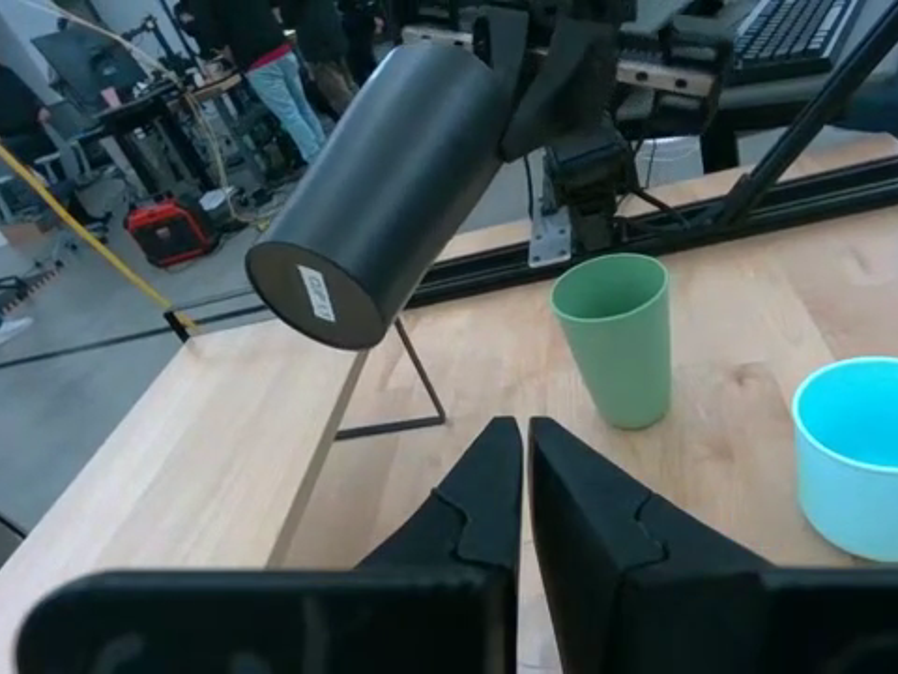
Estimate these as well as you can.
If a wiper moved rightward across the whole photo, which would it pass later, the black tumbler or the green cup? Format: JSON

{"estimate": "the green cup"}

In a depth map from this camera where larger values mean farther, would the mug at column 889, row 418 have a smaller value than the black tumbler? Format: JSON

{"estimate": "no"}

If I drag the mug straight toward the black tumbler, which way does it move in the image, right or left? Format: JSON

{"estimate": "left"}

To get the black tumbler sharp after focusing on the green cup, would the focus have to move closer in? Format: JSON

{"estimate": "yes"}

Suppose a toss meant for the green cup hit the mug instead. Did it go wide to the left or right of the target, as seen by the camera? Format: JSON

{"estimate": "right"}

